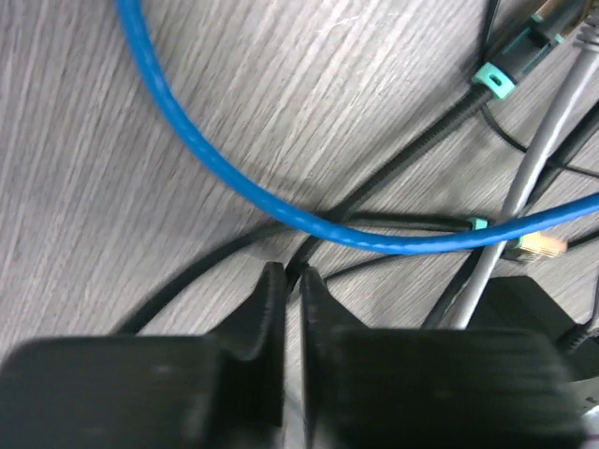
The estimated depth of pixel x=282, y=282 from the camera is 12.0 centimetres.
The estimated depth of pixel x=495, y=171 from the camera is 14.9 centimetres.
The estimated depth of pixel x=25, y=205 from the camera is 12.1 centimetres.
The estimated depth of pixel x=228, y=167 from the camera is 11.0 centimetres.
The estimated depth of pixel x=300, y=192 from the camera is 13.8 centimetres.
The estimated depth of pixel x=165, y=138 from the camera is 11.6 centimetres.
